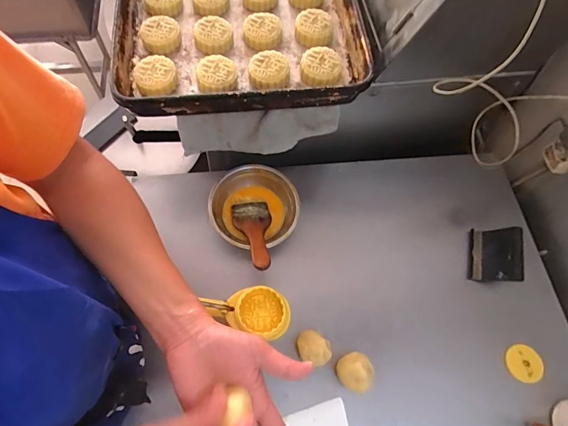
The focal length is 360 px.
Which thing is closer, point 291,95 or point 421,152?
point 291,95

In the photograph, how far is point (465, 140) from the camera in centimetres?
71.2

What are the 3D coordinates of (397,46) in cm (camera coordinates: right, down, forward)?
(17.4, -26.1, 57.8)

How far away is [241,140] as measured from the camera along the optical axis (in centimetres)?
67.2

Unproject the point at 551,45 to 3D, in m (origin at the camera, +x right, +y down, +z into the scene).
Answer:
(0.442, -0.280, 0.638)

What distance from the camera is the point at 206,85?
21.56 inches

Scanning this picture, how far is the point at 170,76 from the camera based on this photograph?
548 millimetres

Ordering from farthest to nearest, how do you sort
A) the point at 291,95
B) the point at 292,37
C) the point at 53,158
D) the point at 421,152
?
the point at 421,152
the point at 292,37
the point at 291,95
the point at 53,158

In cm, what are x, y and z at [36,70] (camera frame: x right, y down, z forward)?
(-23.1, -13.3, 31.2)

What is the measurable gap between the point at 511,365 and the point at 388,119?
478 millimetres

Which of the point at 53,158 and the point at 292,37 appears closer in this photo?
the point at 53,158

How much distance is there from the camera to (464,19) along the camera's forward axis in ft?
1.733

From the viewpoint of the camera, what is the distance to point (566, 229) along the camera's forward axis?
2.317 ft

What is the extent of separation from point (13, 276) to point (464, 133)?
27.44 inches

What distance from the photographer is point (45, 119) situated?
1.064ft

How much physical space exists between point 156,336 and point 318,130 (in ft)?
1.601

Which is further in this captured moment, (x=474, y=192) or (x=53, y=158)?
(x=474, y=192)

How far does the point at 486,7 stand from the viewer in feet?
1.647

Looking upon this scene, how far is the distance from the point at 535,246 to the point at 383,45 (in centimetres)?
49.3

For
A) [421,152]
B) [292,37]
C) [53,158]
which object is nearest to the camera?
[53,158]

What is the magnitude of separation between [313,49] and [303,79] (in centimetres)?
5.2

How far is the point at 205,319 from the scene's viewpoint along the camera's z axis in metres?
0.381

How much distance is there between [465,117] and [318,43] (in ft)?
0.925
